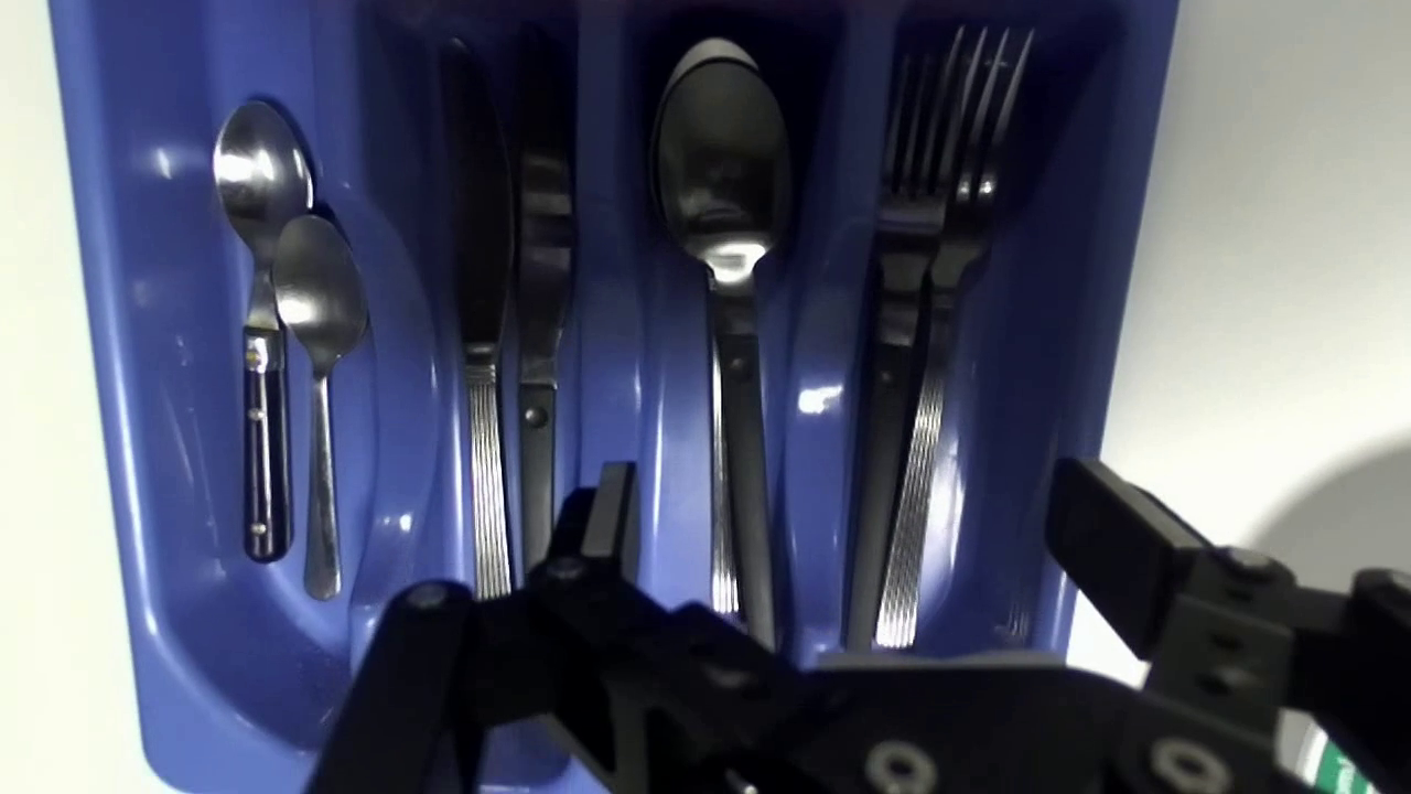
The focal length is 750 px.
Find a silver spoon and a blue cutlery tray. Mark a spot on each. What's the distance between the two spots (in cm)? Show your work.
Silver spoon: at (257, 161), depth: about 23.2 cm
Blue cutlery tray: at (247, 648), depth: about 25.1 cm
Offset across the image: about 15.7 cm
Depth offset = 25.1 - 23.2 = 1.9 cm
Distance = sqrt(offset across the image^2 + depth offset^2) = sqrt(15.7^2 + 1.9^2) = 15.8 cm
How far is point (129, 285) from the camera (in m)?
0.21
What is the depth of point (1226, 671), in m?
0.09
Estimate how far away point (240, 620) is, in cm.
25.3
